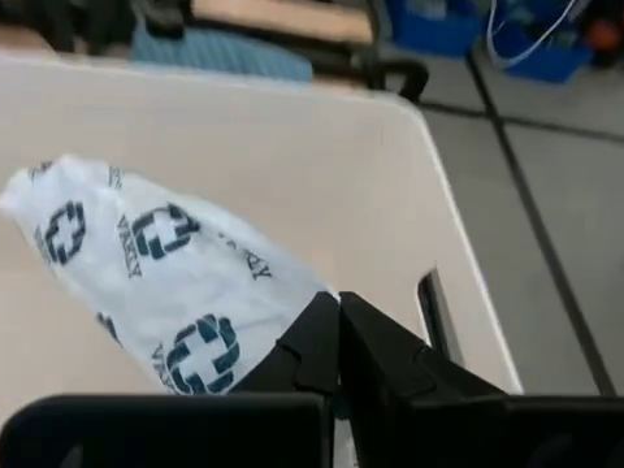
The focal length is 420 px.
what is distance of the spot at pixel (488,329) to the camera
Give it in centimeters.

Roughly 20.4 cm from the viewpoint.

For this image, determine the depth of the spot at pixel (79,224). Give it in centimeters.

Roughly 14.3 cm from the viewpoint.

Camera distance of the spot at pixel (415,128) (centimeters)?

Somewhere near 26.5 cm.

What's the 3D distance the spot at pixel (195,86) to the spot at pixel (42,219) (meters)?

Best guess: 0.120 m.

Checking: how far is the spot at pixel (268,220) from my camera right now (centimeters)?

Somewhere near 32.8 cm.

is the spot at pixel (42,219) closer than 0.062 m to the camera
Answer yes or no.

No.

